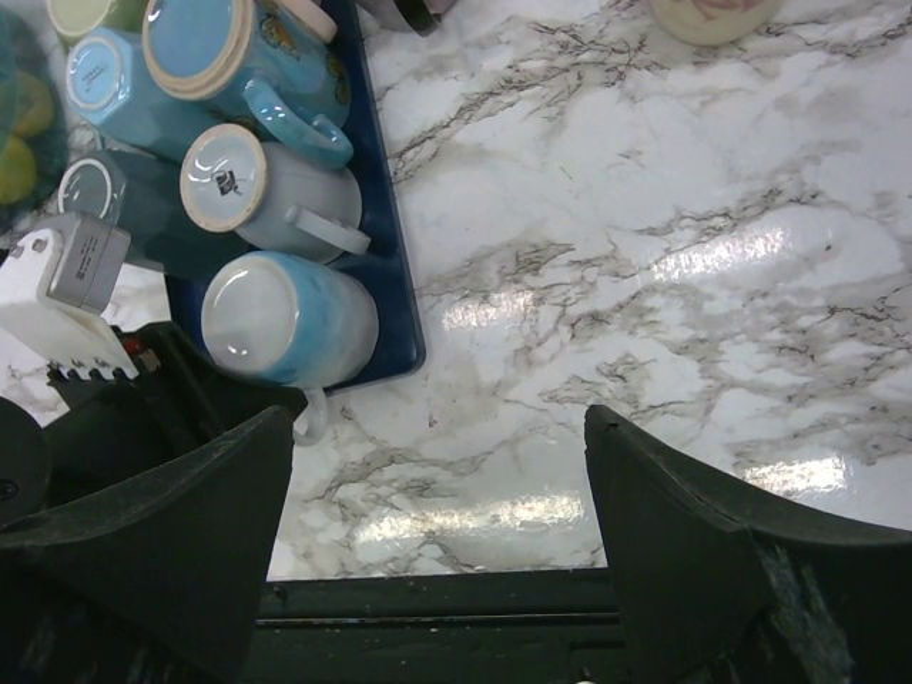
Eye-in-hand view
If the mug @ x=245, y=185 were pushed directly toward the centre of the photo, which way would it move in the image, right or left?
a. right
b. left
a
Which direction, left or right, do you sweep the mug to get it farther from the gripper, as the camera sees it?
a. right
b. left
b
